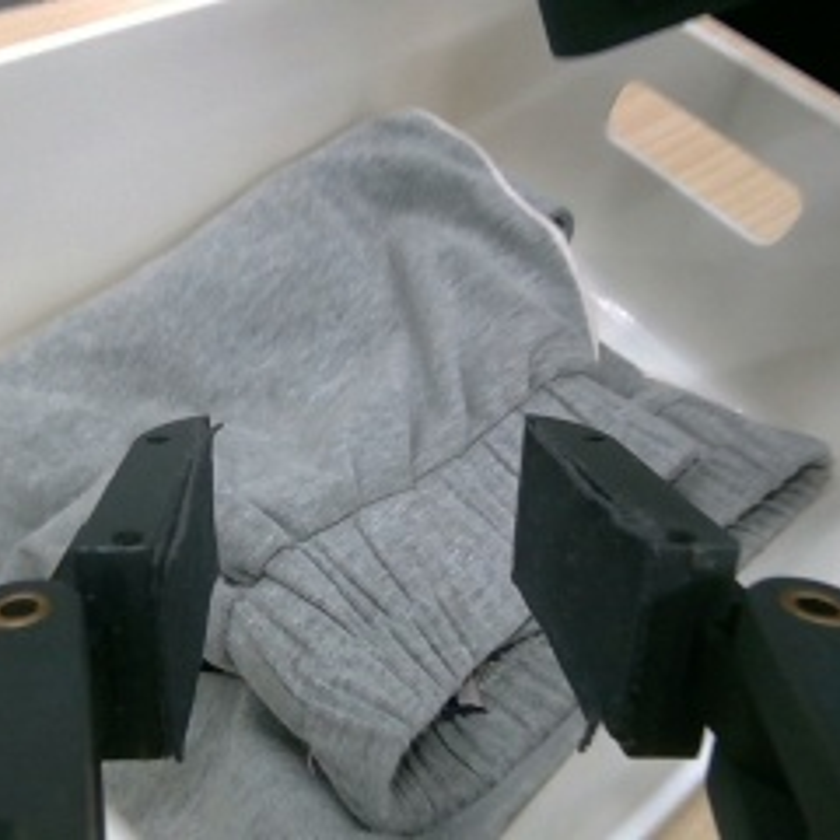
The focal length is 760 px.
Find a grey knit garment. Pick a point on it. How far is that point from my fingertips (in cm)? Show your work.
Where the fingertips would meet: pixel (373, 470), depth ≈ 11.4 cm
Grey knit garment: pixel (355, 323), depth ≈ 23.2 cm
Ahead = object depth − fingertip depth = 23.2 − 11.4 = 11.8 cm
Right of the fingertips ≈ 0.5 cm
Down from the fingertips ≈ -3.7 cm
Distance = √(ahead² + right² + down²) = √(11.8² + 0.5² + (-3.7)²) = 12.4 cm
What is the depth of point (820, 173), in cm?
21.8
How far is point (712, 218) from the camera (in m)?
0.248
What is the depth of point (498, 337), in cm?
21.7
